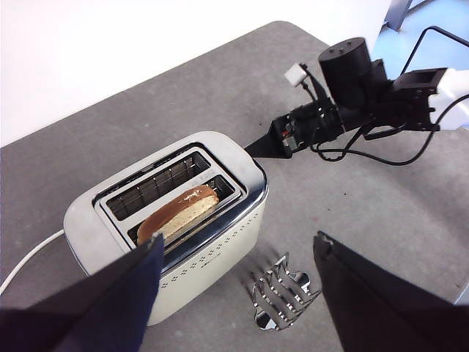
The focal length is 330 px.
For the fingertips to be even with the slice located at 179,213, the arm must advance 21.4 centimeters.
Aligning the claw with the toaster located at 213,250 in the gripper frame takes 3.3 centimeters to the left and 16.3 centimeters down.
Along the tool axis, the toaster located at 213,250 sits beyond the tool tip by 24.5 centimeters.
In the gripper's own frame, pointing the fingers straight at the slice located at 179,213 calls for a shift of 6.6 centimeters to the left and 9.4 centimeters down.
